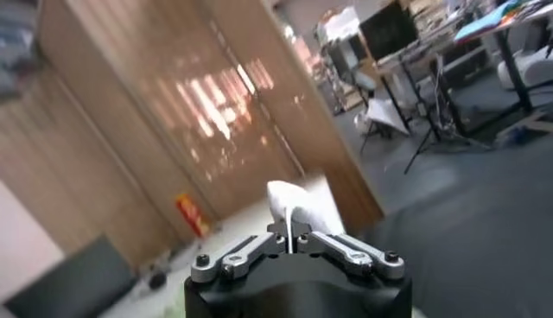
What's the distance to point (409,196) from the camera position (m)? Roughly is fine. 2.2 metres
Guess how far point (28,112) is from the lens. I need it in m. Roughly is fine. 1.4 metres
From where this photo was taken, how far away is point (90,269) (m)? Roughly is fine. 1.1 metres
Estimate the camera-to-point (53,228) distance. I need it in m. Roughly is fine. 1.5 metres
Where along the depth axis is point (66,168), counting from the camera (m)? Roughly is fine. 1.5 metres
